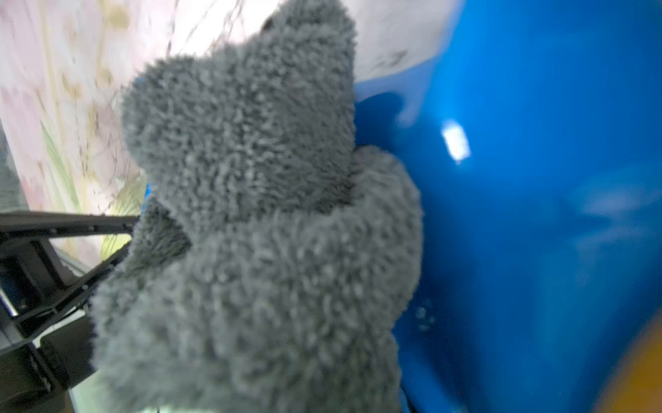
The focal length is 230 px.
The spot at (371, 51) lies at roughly 0.116 m from the camera.
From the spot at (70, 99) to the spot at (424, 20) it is 0.353 m.
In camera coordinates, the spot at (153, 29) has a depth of 0.175 m.
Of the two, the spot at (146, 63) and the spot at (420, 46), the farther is the spot at (146, 63).
